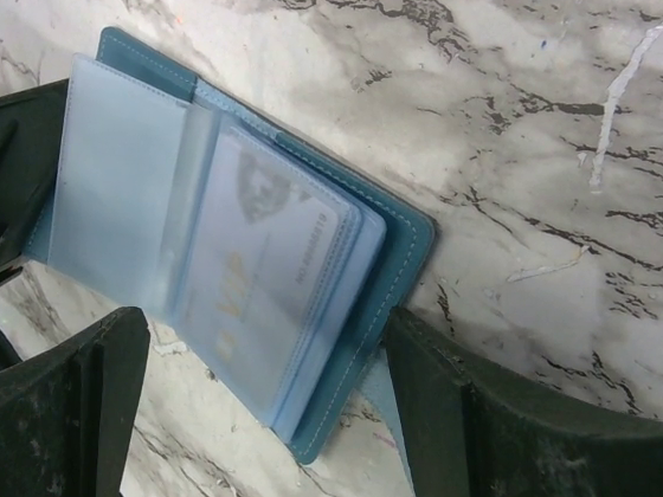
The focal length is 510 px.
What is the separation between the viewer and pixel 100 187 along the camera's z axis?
0.190 metres

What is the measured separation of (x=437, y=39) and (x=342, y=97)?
31mm

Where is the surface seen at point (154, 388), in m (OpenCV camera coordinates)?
(-0.088, 0.070, 0.248)

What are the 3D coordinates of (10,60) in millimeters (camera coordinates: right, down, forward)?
(-171, -100, 256)

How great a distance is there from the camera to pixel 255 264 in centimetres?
17.0

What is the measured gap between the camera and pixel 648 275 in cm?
11.6

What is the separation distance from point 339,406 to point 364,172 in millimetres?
78

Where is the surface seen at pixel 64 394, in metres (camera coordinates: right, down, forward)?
(-0.049, 0.027, 0.090)

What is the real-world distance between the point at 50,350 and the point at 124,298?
0.109 metres

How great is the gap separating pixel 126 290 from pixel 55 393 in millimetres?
127

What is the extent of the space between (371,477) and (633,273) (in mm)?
107

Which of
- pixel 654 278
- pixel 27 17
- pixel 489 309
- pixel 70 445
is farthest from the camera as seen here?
pixel 27 17

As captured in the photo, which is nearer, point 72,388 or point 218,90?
point 72,388

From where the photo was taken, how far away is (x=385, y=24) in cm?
13.5

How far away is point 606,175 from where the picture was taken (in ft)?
0.379

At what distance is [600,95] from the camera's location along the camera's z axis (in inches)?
4.43

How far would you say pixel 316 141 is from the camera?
0.514ft

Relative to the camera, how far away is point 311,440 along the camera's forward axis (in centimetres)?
18.1

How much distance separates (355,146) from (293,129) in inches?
0.93

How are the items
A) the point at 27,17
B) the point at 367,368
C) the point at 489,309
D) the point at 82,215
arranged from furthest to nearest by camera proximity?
the point at 27,17 > the point at 82,215 > the point at 367,368 > the point at 489,309

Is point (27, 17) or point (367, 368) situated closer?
point (367, 368)

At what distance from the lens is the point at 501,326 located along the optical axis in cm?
13.7

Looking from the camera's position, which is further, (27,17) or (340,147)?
(27,17)
